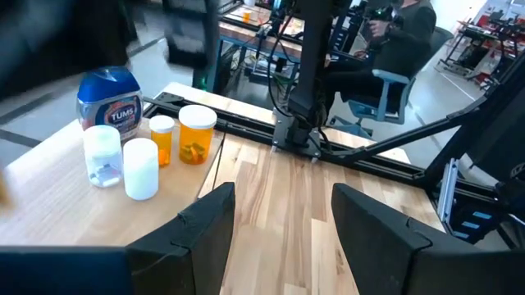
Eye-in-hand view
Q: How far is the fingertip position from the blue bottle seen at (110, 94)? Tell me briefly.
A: That's about 11.0 inches.
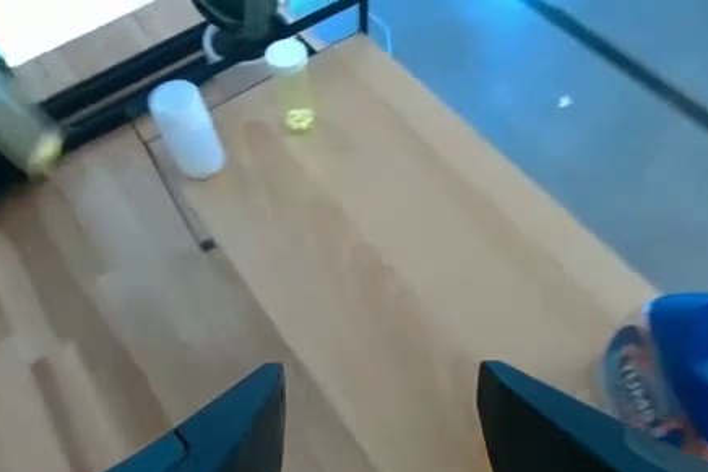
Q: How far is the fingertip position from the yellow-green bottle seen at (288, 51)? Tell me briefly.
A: That's about 11.1 inches.
